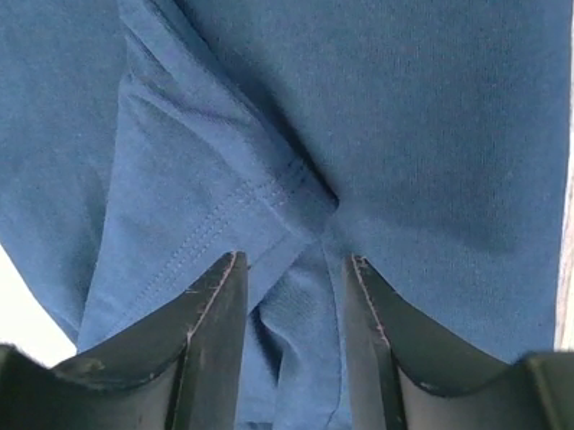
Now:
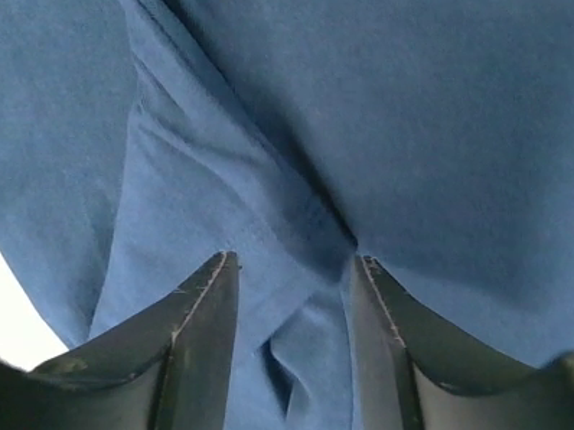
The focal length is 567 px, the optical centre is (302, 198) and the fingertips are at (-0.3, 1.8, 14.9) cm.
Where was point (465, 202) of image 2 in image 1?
[435, 155]
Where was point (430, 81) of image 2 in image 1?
[398, 39]
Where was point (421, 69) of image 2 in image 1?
[389, 28]
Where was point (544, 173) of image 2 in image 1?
[504, 117]
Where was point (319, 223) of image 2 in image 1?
[302, 181]
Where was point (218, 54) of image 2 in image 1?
[202, 24]
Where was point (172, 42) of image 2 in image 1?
[160, 11]
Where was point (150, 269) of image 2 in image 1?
[143, 239]
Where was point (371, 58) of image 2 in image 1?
[343, 19]
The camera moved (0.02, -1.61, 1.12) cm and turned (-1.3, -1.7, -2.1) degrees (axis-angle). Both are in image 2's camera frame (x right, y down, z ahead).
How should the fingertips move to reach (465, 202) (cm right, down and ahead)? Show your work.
Match in image 1: (435, 155)
Lens distortion: small
With the camera's turn undone = (435, 155) rotated by (1.3, 1.7, 2.1) degrees = (455, 147)
Disparity in y = 147 - 202 = -55 px
Pixels from centre = 147 - 198 = -51 px
Depth = (focal length · move down - pixels from centre · move ahead) / disparity = (567 · (-1.61) - (-51) · 1.12) / (-55) = (-912.87 - (-57.12)) / (-55) = -855.75 / (-55) = 15.6 cm
Right of the camera = (x - centre x) · depth / focal length = (465 - 302) · 15.6 / 567 = 4.5 cm
Down from the camera = (y - centre y) · depth / focal length = (202 - 198) · 15.6 / 567 = 0.1 cm
From the fingertips = (right, down, depth) - fingertips = (4.5, 0.1, 15.6) - (-0.3, 1.8, 14.9) = (4.8, -1.7, 0.7) cm
Between the fingers? no
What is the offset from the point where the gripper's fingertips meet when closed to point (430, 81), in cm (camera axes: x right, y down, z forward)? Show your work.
Match in image 1: (398, 39)
Lens distortion: small
With the camera's turn undone = (398, 39) rotated by (1.3, 1.7, 2.1) degrees = (422, 28)
Disparity in y = 28 - 81 = -53 px
Pixels from centre = 28 - 198 = -170 px
Depth = (focal length · move down - pixels from centre · move ahead) / disparity = (567 · (-1.61) - (-170) · 1.12) / (-53) = (-912.87 - (-190.4)) / (-53) = -722.47 / (-53) = 13.6 cm
Right of the camera = (x - centre x) · depth / focal length = (430 - 302) · 13.6 / 567 = 3.1 cm
Down from the camera = (y - centre y) · depth / focal length = (81 - 198) · 13.6 / 567 = -2.8 cm
From the fingertips = (right, down, depth) - fingertips = (3.1, -2.8, 13.6) - (-0.3, 1.8, 14.9) = (3.4, -4.6, -1.3) cm
Between the fingers? no
